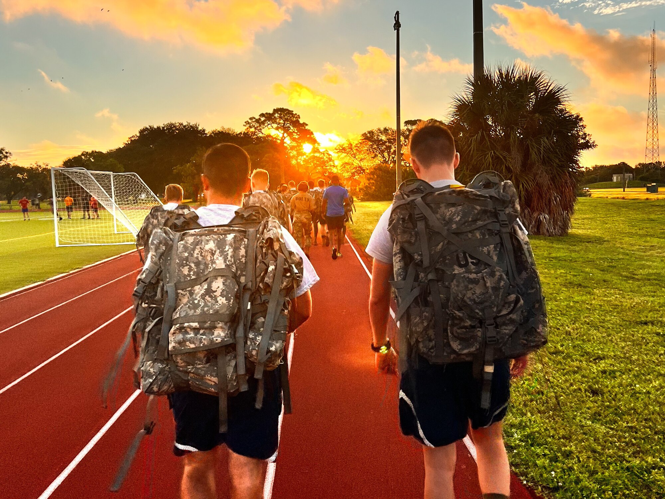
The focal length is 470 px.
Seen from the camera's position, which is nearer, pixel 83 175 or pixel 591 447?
pixel 591 447

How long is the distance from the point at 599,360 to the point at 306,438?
11.0 ft

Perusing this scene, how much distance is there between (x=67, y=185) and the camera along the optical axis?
86.4ft

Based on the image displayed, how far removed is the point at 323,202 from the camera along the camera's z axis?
12719mm

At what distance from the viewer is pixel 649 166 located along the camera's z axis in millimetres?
66812

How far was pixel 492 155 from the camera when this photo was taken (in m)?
16.3

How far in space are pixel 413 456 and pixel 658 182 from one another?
2684 inches

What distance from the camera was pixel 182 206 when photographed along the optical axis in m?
2.45

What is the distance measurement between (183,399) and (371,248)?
3.63 feet

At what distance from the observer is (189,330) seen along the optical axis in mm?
1963

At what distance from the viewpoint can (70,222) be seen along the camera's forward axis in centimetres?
3447

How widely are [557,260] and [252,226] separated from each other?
11.4 m

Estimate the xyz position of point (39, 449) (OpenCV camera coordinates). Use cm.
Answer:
(-238, 162, 384)

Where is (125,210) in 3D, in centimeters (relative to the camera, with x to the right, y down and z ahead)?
(-1037, -194, 2375)

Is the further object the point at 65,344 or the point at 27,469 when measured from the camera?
the point at 65,344

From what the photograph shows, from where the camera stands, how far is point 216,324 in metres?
1.96

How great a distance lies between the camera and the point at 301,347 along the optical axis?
605 centimetres

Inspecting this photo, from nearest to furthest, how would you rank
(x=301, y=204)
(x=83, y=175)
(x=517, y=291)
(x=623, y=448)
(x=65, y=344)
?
(x=517, y=291) < (x=623, y=448) < (x=65, y=344) < (x=301, y=204) < (x=83, y=175)

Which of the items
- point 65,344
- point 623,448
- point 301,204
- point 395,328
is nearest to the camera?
point 395,328

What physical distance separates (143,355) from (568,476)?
2.80m

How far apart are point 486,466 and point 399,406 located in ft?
1.60

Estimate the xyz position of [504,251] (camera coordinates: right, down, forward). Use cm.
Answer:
(73, 1, 200)
